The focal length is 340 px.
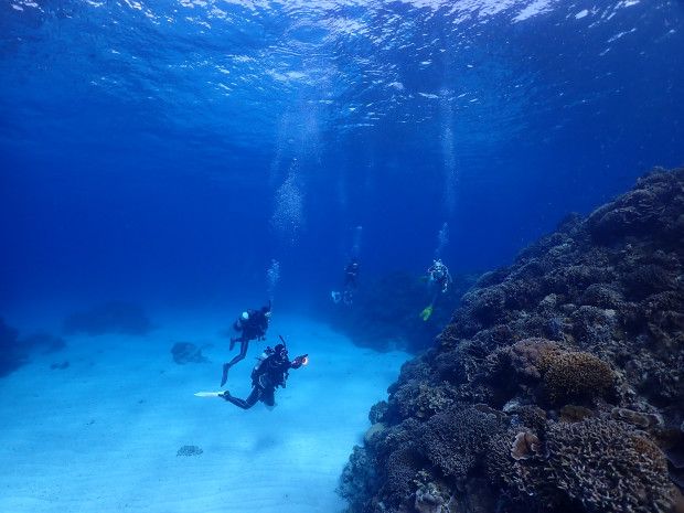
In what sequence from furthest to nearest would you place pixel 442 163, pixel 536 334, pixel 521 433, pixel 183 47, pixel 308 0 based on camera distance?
pixel 442 163 → pixel 183 47 → pixel 308 0 → pixel 536 334 → pixel 521 433

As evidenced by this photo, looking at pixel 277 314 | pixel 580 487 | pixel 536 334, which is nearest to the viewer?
pixel 580 487

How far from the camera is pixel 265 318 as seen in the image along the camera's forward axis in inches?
478

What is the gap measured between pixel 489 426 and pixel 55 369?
23714 millimetres

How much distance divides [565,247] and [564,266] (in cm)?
187

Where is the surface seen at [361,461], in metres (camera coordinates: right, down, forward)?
(0.52, 5.50, 9.12)

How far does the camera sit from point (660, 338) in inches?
196

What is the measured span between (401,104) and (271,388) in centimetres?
2089

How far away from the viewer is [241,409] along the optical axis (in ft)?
44.2

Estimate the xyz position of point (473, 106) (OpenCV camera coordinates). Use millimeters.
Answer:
(9509, -10822, 24578)

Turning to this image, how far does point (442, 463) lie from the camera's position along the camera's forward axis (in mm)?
4852

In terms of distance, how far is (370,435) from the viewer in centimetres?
962

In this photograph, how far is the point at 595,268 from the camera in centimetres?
731

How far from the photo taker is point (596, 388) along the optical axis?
4.23 meters

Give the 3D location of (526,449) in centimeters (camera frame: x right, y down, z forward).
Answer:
(211, 220, 388)

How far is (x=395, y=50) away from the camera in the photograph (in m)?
17.3

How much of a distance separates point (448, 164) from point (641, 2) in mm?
29525

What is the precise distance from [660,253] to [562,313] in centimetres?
241

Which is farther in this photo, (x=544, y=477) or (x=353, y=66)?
(x=353, y=66)

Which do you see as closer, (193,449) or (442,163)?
(193,449)

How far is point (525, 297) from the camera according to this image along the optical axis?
805 cm

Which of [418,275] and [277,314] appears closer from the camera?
[418,275]

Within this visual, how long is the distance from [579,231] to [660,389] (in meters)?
6.99
